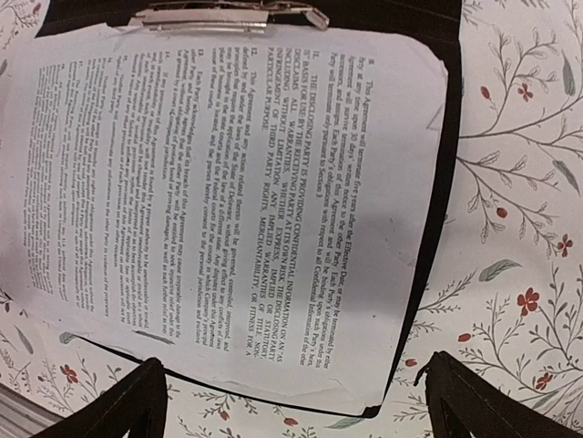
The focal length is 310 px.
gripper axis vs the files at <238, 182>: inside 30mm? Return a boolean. False
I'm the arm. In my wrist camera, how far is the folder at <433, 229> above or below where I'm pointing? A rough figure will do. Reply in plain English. Seen from the wrist camera, the folder at <433, 229> sits off the gripper axis vertically, at 16mm up.
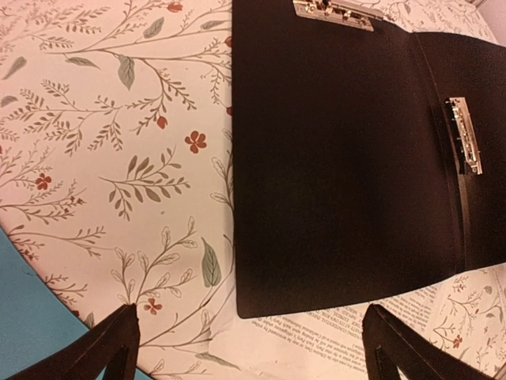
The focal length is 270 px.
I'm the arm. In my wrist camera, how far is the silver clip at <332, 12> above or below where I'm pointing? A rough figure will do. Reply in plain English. Seen from the wrist camera, the silver clip at <332, 12> sits off the gripper axis vertically, at 158mm up.
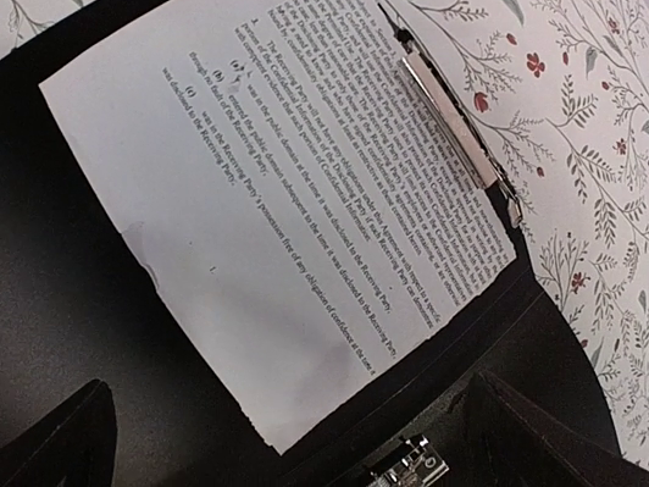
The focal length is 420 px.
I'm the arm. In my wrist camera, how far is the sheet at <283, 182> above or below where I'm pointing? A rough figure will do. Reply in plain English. Seen from the wrist camera, the sheet at <283, 182> sits off the gripper axis vertically, at 18mm up.
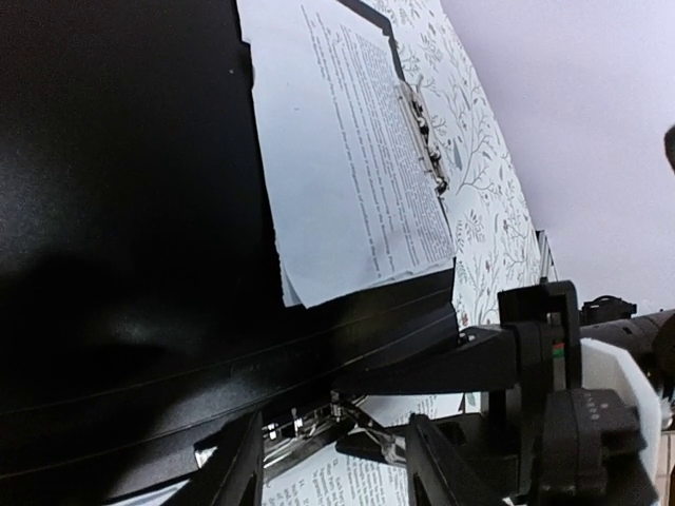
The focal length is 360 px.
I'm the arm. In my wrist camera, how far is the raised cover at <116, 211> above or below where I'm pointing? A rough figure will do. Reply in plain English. Seen from the wrist camera, the raised cover at <116, 211> sits off the gripper axis vertically, at 54mm up.
